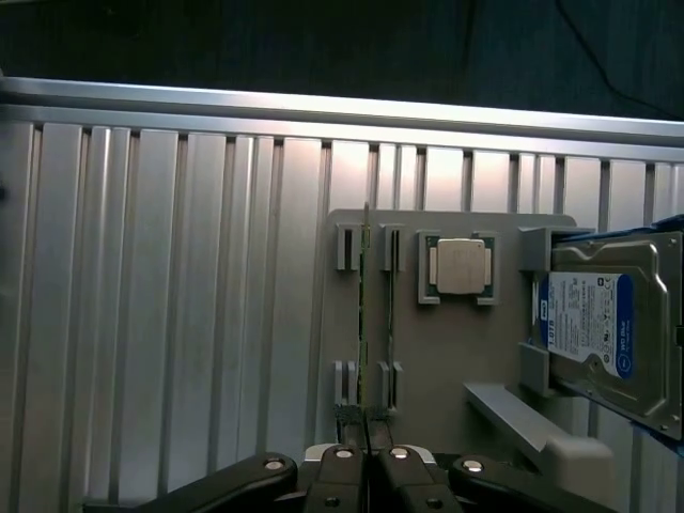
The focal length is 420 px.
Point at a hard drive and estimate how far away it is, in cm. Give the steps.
Pixel: (599, 320)
Opposite edges: (608, 233), (608, 406)
Apparent span = 406 - 233 = 173 px
True span ≈ 10.3 cm
Depth = focal length * true span / apparent span = 420 * 10.3 / 173 = 25.0 cm
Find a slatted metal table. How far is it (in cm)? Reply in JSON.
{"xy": [161, 320], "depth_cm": 34.2}
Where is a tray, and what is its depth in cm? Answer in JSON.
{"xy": [428, 353], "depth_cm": 34.1}
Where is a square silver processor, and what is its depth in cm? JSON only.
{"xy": [461, 265], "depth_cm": 33.0}
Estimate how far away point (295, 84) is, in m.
1.197
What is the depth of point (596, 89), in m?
1.249
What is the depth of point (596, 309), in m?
0.257
